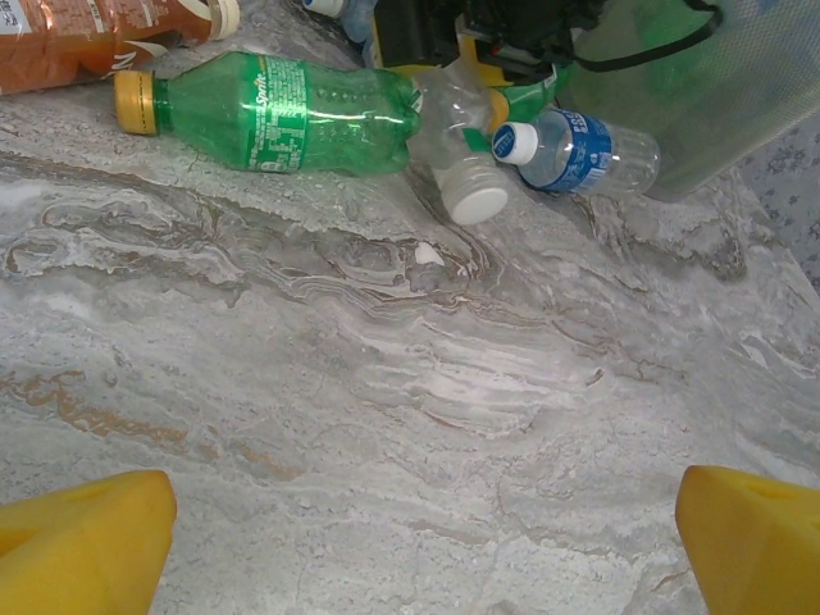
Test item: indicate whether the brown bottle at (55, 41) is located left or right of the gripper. Left
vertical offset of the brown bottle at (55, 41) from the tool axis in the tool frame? 3.3 in up
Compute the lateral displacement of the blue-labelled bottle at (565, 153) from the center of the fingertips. 4.3 in right
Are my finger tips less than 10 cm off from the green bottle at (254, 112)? No
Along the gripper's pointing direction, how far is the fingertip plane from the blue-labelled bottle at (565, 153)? 13.0 in
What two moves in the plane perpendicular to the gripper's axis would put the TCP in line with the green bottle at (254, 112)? 3.4 in left, 2.1 in up
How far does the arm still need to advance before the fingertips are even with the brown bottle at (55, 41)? 7.1 in
